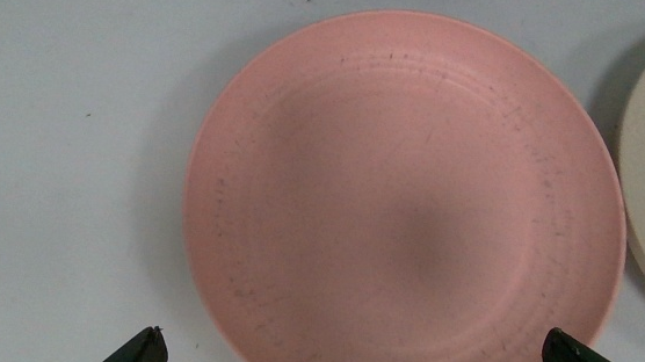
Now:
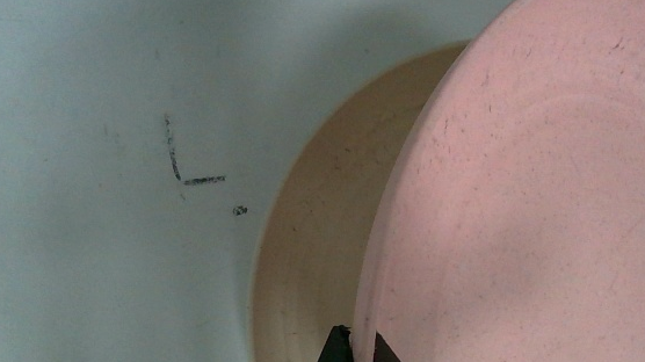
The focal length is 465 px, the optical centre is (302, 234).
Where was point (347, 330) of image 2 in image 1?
on the gripper
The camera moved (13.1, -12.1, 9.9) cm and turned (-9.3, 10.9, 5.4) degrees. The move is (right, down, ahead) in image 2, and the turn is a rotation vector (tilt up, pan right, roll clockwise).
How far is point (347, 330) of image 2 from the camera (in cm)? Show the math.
Same point in image 1: it moves with the camera, so can't triangulate
Depth ≈ 9.7 cm
